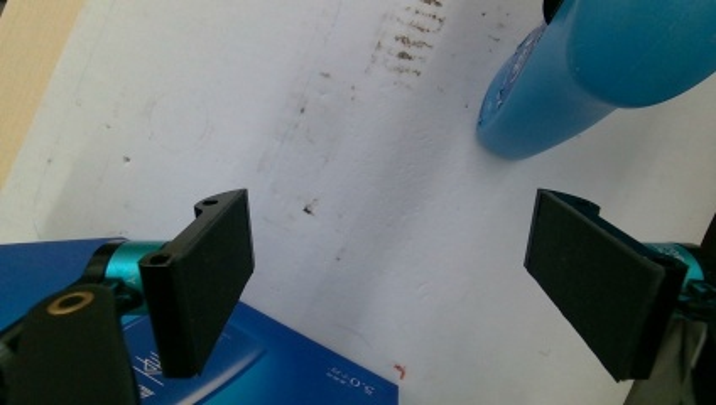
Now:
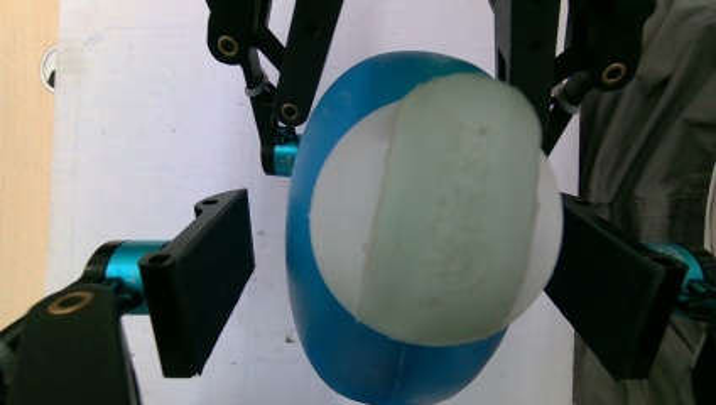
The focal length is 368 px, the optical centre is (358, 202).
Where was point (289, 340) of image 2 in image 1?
[308, 210]
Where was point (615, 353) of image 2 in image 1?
on the gripper
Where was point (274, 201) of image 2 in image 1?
[355, 44]
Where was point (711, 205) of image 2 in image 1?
out of view
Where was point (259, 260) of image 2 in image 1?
[310, 106]
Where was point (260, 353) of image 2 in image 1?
[269, 212]
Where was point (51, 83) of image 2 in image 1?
out of view
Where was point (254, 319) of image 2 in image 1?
[277, 171]
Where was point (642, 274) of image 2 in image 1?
on the gripper
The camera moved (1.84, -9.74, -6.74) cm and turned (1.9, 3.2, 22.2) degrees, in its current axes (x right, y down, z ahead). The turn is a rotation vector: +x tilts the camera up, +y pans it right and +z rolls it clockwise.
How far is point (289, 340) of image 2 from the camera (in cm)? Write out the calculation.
Same point in image 1: (308, 210)
Lens distortion: small
Corrected for the turn = (308, 210) rotated by (-1.9, -3.2, -22.2) degrees = (296, 245)
Shift in y = 245 − 340 = -95 px
Pixels from centre = 245 − 202 = 43 px
Depth = (focal length × move down − pixels from centre × move ahead) / shift = (368 × (-9.74) − 43 × (-6.74)) / (-95) = (-3584.32 − (-289.82)) / (-95) = -3294.5 / (-95) = 34.7 cm
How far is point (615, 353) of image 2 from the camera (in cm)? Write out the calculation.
Same point in image 1: it moves with the camera, so can't triangulate
Depth by eye ≈ 7.3 cm
